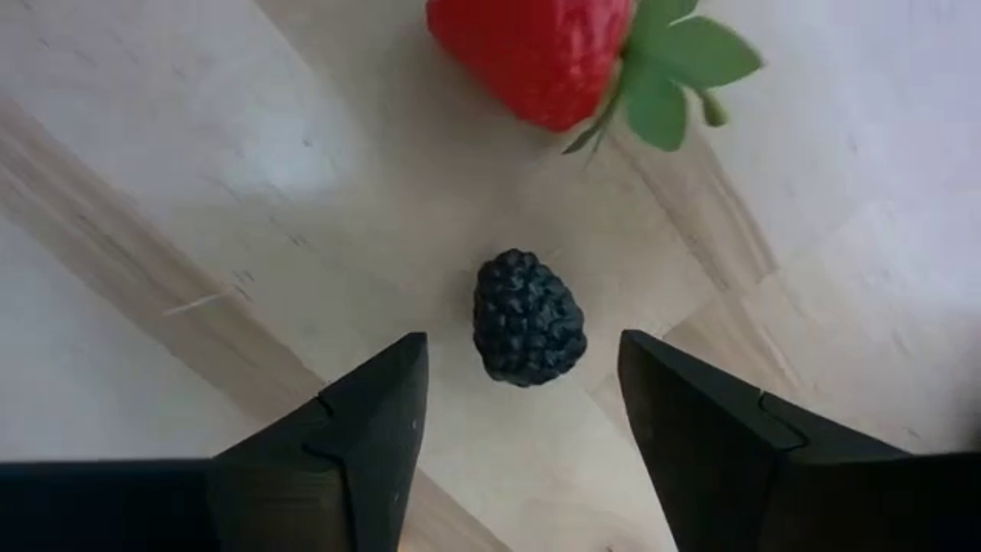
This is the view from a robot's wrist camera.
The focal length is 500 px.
How much do the fingers need to go left or right to get in line with the small black berry at (529,321) (millimetres)?
Left 2 millimeters
Distance of the small black berry at (529,321) from the lens (millimetres)?
97 millimeters
I need the distance from the fingertips to the red strawberry at (537,54). [millimetres]
62 millimeters
